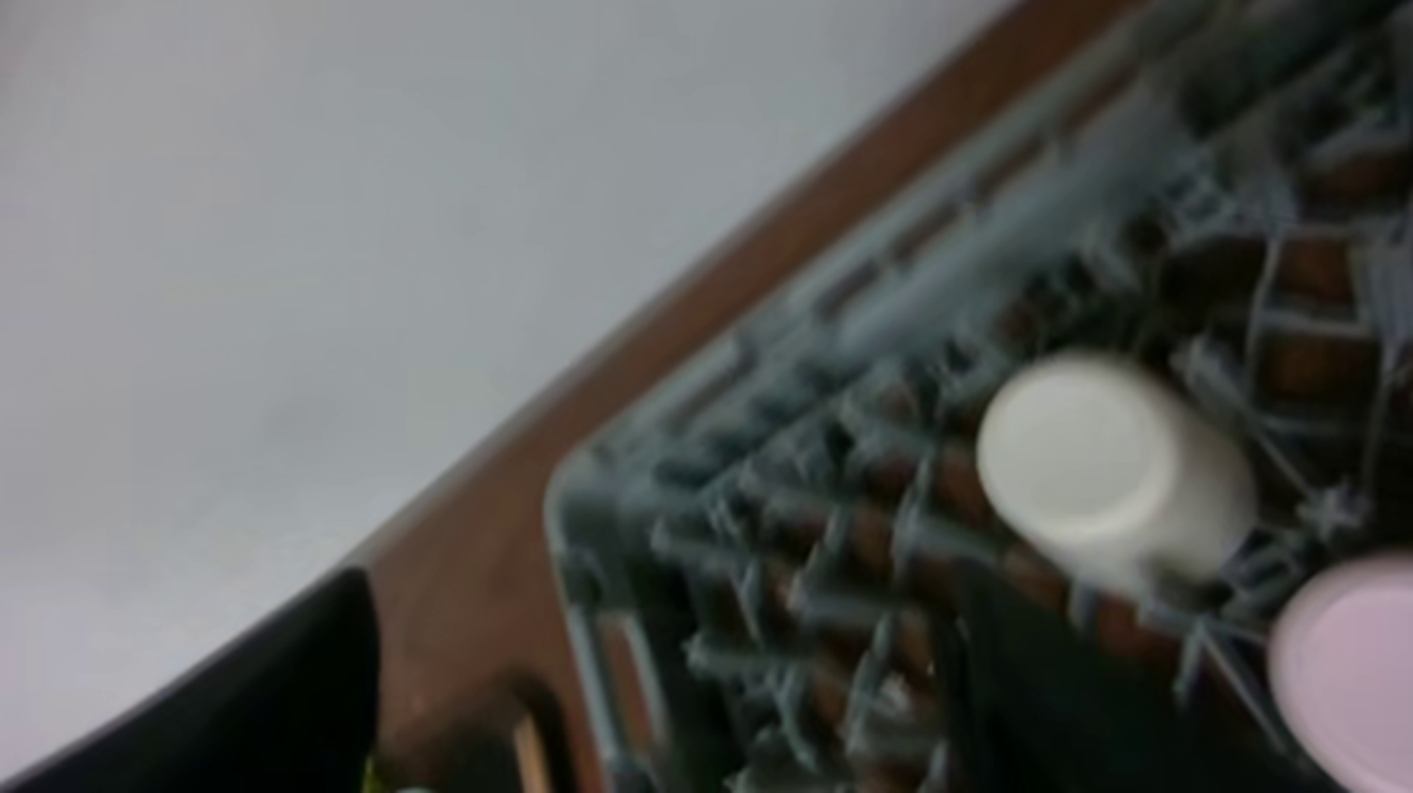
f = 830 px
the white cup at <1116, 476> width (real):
61 millimeters
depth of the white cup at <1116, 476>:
241 millimeters
